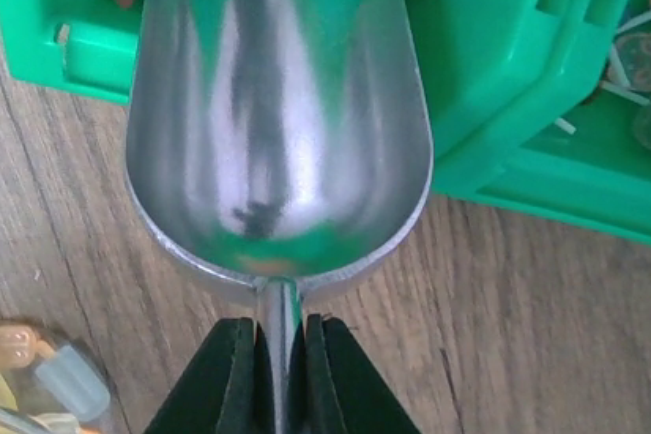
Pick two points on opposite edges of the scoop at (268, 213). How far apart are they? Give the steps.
Physical span ≈ 4.9 cm
Opposite edges: (141, 213), (418, 213)
Span in the image = 418 − 141 = 277 px
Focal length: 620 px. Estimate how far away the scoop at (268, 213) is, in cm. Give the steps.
Depth = focal length × physical span ÷ span in the image = 620 × 4.9 ÷ 277 = 11.0 cm
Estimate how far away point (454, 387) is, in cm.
24.2
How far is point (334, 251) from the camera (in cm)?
10.4
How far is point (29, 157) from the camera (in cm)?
20.4
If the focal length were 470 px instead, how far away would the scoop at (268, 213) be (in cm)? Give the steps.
Depth = focal length × physical span ÷ span in the image = 470 × 4.9 ÷ 277 = 8.3 cm
